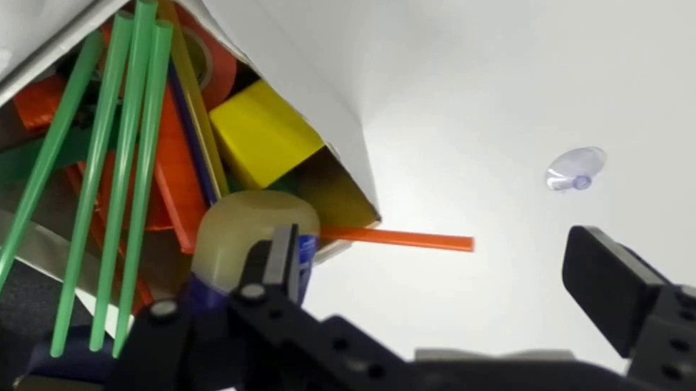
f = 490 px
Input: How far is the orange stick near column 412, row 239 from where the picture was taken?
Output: approximately 0.270 m
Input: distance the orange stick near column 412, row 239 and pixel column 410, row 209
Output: approximately 0.151 m
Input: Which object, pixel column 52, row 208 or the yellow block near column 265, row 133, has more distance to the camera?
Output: pixel column 52, row 208
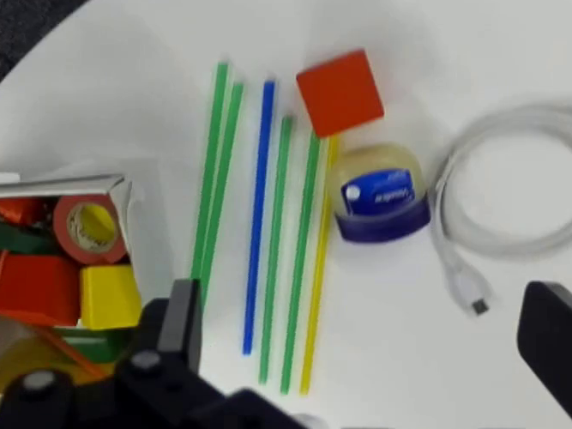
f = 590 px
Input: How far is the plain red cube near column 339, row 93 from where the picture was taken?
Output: approximately 0.415 m
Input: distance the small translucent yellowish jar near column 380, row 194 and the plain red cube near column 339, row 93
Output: approximately 0.080 m
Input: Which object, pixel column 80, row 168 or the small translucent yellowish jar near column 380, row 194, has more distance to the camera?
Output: pixel column 80, row 168
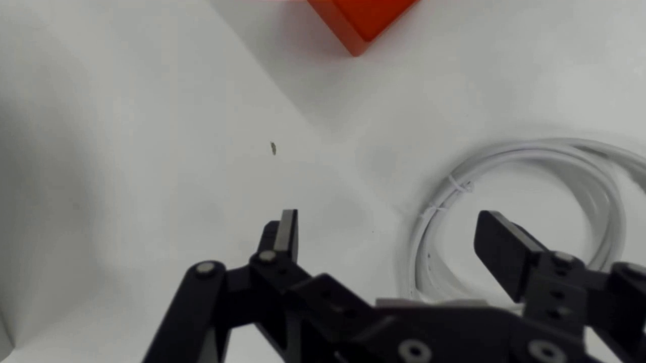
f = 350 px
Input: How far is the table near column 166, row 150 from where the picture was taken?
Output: approximately 0.201 m
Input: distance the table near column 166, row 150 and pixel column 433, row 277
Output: approximately 0.181 m
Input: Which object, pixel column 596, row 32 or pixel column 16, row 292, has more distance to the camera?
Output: pixel column 16, row 292
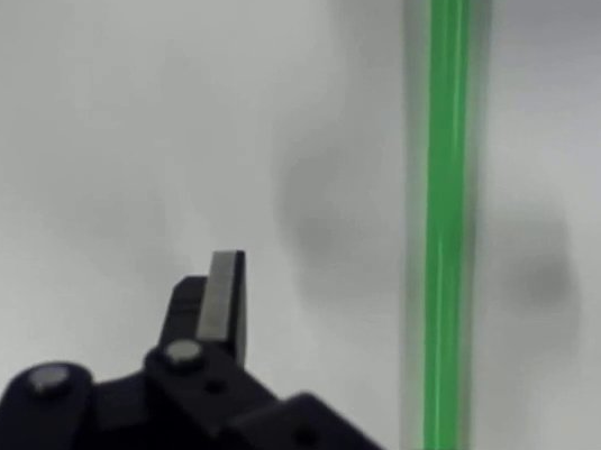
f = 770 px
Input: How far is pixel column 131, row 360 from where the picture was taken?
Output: approximately 0.186 m
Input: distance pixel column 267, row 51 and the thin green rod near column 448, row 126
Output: approximately 0.042 m
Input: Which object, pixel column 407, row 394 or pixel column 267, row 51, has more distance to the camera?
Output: pixel column 407, row 394
